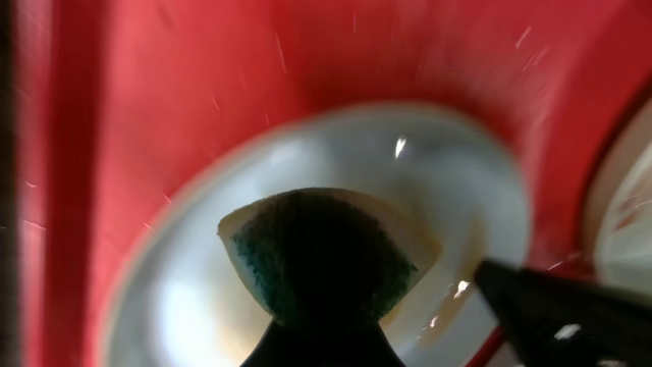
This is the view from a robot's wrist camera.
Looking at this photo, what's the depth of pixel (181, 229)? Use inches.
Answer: 5.1 inches
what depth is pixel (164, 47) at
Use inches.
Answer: 4.1 inches
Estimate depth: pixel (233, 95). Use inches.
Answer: 4.5 inches
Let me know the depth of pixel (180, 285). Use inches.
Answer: 5.4 inches
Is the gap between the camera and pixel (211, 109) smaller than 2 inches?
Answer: No
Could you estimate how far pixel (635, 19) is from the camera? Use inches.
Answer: 5.9 inches
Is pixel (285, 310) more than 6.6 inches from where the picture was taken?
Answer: No
